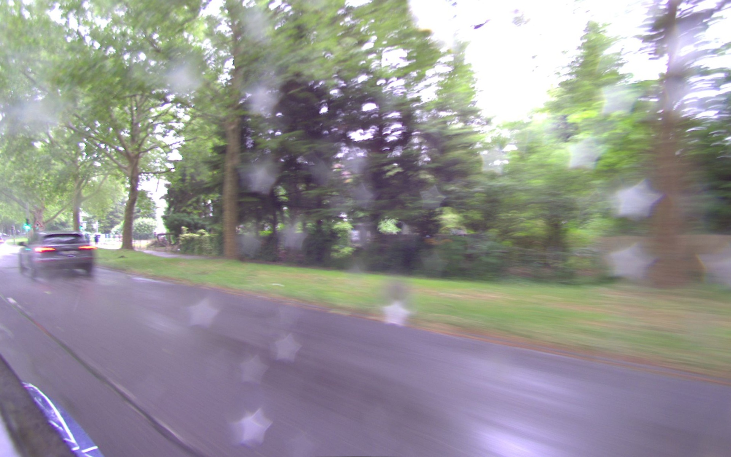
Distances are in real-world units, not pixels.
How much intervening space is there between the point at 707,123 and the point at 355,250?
14.8 metres

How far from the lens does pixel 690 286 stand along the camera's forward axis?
6.30 m

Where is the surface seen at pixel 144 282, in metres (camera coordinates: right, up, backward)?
(-6.42, -1.61, -11.32)

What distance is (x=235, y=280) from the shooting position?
9950mm

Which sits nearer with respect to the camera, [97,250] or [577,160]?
[97,250]

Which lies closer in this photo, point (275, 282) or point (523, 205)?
point (275, 282)

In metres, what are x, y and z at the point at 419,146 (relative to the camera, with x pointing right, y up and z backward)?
(2.40, 3.17, -15.32)

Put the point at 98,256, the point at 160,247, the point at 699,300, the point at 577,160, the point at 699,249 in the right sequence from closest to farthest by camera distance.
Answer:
the point at 699,300, the point at 699,249, the point at 98,256, the point at 577,160, the point at 160,247

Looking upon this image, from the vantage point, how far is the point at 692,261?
6.45 metres

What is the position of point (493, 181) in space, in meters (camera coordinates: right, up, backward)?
(5.88, 1.98, -16.74)

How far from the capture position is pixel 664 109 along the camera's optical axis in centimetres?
660

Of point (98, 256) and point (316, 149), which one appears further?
point (316, 149)

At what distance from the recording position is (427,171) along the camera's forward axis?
17.8 metres

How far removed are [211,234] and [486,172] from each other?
71.0ft

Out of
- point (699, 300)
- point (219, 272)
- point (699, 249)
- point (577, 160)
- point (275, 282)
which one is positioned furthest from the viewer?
point (577, 160)

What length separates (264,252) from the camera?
80.0 feet

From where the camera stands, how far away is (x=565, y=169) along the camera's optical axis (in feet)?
49.6

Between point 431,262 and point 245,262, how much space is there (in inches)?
307

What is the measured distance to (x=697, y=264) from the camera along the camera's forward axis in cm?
642

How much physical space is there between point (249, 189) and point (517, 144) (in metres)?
12.2

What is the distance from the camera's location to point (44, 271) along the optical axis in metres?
12.2

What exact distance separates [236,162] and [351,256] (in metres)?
6.75

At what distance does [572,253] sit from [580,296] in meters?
6.96
